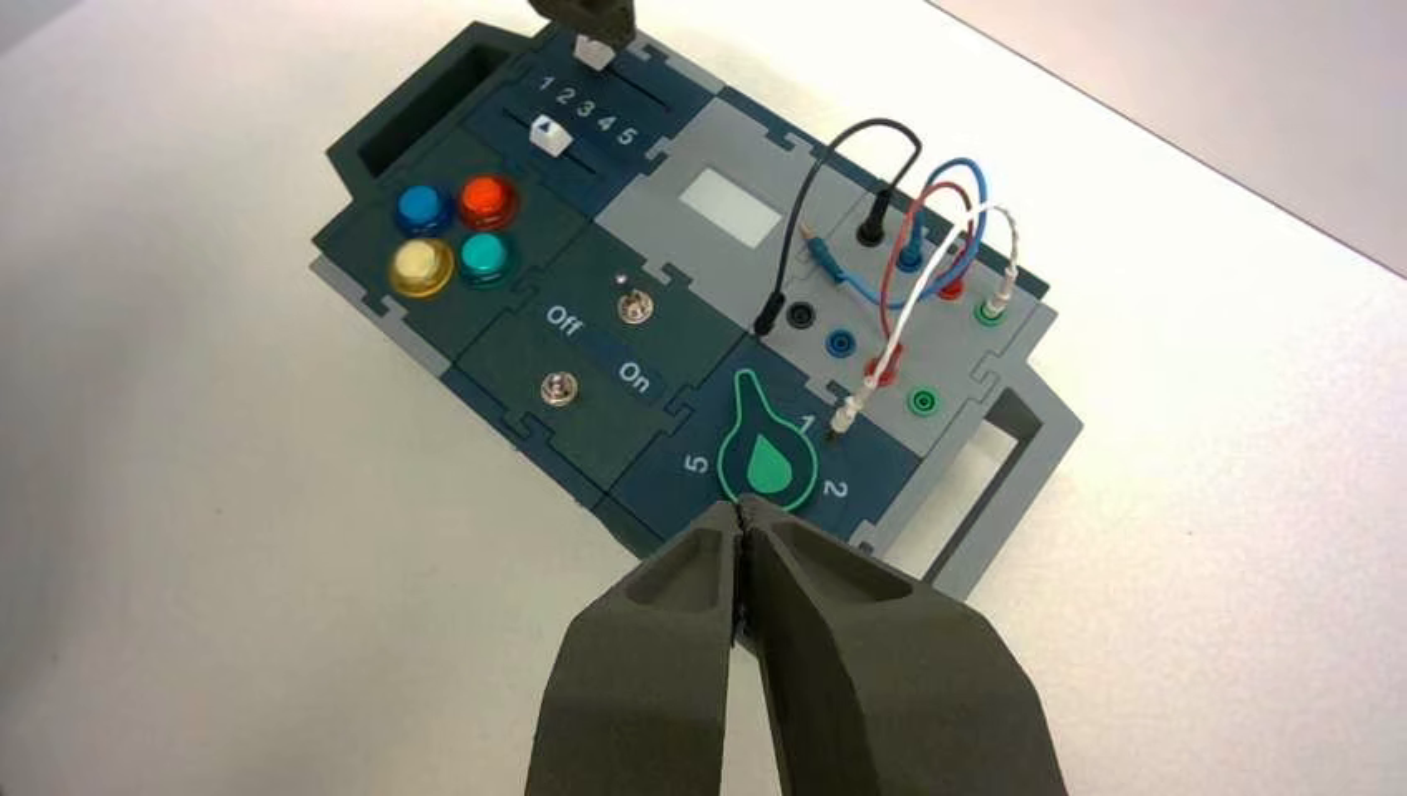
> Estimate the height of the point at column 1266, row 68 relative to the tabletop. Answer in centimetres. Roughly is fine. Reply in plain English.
It's 6 centimeters up.
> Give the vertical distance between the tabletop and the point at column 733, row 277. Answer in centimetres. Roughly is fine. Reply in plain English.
It's 9 centimeters up.
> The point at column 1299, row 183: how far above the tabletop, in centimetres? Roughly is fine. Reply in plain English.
Its height is 2 centimeters.
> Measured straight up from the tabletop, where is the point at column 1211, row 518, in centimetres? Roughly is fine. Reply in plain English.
Its height is 0 centimeters.
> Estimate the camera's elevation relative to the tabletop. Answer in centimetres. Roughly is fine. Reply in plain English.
It's 39 centimeters up.
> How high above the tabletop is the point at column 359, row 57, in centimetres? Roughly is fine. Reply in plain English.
It's 0 centimeters up.
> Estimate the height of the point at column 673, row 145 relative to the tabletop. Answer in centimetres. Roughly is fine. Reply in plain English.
Its height is 9 centimeters.
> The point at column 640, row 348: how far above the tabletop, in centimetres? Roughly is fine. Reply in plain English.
It's 9 centimeters up.
